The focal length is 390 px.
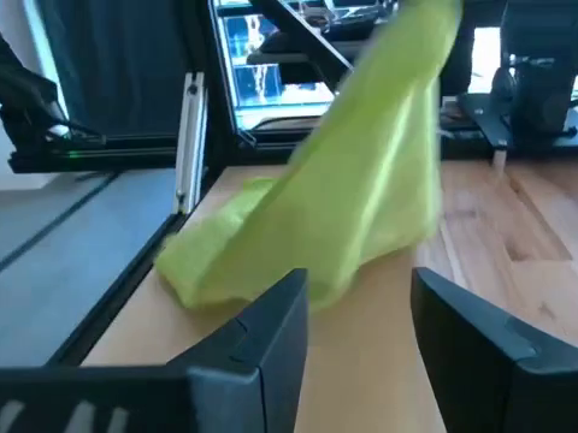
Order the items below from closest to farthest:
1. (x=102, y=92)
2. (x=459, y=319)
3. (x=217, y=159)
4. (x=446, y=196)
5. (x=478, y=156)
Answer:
(x=459, y=319) → (x=446, y=196) → (x=478, y=156) → (x=217, y=159) → (x=102, y=92)

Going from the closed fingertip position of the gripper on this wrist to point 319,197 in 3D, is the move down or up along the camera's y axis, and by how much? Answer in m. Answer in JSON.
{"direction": "up", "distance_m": 0.029}

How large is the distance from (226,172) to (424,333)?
39.1cm

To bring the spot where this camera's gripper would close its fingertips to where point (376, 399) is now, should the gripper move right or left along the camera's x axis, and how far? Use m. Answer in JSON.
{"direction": "right", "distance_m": 0.023}

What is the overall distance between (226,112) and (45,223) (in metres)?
2.18

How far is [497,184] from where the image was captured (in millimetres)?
370

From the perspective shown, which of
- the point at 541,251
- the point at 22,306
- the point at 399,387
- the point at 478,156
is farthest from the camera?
the point at 22,306

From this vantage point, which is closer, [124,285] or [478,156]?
[124,285]

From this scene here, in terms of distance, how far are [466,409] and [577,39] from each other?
0.42 m

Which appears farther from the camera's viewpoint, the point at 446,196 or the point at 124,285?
the point at 446,196

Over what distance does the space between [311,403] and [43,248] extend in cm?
216.3

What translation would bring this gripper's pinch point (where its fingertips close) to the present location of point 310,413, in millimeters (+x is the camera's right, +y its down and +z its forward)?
(-10, 78, 84)

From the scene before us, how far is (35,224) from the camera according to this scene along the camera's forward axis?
2.22 m

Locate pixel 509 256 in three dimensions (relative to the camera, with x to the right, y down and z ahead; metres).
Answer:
(0.163, 0.030, 0.274)

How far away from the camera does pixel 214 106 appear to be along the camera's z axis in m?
0.43

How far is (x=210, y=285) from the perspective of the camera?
256mm

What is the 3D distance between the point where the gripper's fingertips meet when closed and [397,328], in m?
0.14

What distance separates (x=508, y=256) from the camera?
0.27 m

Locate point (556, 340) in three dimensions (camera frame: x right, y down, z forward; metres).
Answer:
(0.045, 0.021, 0.061)

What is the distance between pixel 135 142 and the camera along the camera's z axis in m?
0.52

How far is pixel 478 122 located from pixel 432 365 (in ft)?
1.40

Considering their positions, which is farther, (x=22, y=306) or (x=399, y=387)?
(x=22, y=306)

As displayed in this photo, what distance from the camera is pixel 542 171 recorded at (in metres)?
0.38

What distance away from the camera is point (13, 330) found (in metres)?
1.50

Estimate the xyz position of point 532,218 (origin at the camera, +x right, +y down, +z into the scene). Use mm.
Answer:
(206, 1, 311)

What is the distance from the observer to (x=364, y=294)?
260mm

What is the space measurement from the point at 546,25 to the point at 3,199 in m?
2.99
